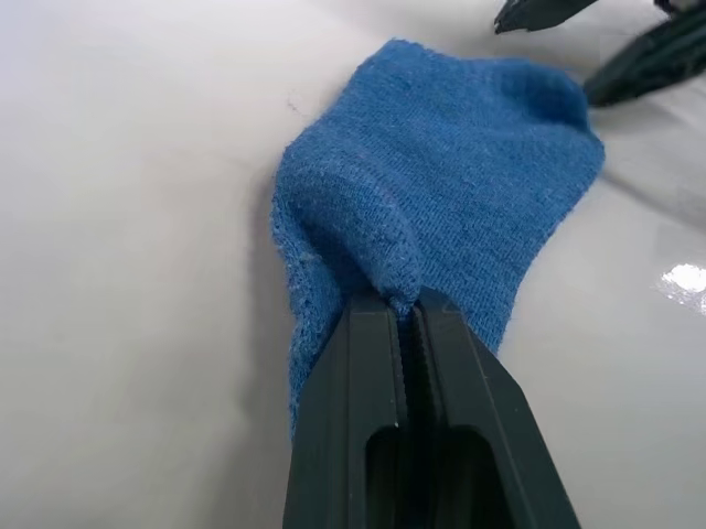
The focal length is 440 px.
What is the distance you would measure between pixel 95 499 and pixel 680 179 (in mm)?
201

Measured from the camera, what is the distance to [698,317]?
123 mm

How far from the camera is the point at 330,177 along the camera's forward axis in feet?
0.337

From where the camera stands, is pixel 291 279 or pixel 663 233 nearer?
pixel 291 279

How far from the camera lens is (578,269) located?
0.408 ft

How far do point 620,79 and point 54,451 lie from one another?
0.652 feet

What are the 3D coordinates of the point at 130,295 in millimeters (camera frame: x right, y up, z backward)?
(-52, -7, -101)

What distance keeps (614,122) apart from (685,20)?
3.8 centimetres

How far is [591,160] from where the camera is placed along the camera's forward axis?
140mm

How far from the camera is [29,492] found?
7.8 cm

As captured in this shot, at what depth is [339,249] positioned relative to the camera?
0.098 meters

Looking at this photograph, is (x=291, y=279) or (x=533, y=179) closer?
(x=291, y=279)

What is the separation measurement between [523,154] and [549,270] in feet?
0.127

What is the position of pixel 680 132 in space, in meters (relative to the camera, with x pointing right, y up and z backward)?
(0.133, 0.055, -0.173)

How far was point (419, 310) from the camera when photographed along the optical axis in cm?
8.3

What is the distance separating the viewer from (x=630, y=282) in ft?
0.411

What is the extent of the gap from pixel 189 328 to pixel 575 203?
0.114m

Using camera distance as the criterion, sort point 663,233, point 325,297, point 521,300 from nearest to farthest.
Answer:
1. point 325,297
2. point 521,300
3. point 663,233

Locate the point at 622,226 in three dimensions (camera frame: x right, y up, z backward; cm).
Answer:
(8.8, 1.4, -13.9)

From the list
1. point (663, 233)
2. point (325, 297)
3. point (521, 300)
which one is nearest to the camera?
point (325, 297)

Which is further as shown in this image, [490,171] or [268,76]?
[268,76]

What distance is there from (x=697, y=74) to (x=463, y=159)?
0.094 meters

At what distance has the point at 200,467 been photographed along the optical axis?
0.084 meters
